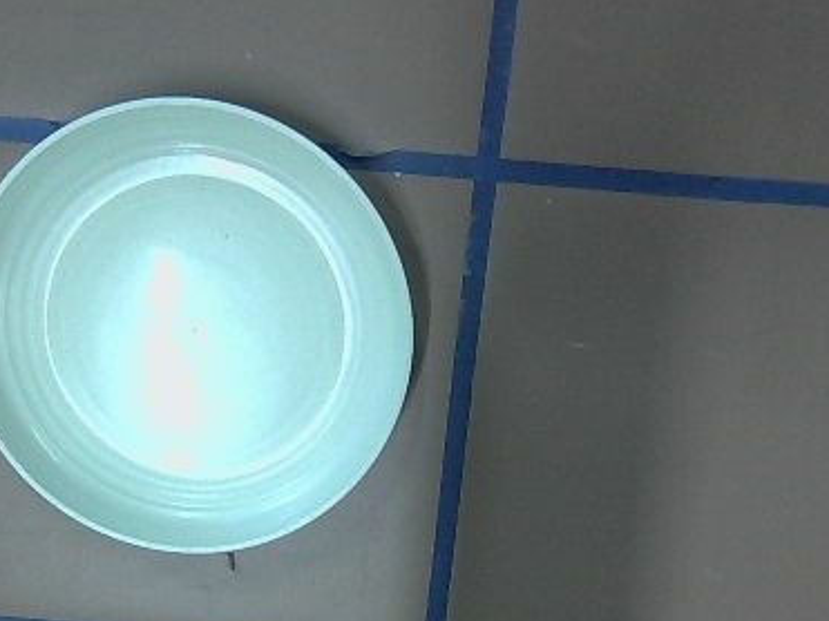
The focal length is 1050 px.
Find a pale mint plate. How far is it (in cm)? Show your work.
Position in the image: (184, 302)
Edge pixels: (185, 99), (185, 550)
Apparent size = 550 - 99 = 451 px
True size ≈ 19.5 cm
Distance from the camera = focal length * true size / apparent size = 1050 * 19.5 / 451 = 45.4 cm
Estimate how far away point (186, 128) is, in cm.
43.2
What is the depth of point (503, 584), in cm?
50.4
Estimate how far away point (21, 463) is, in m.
0.46
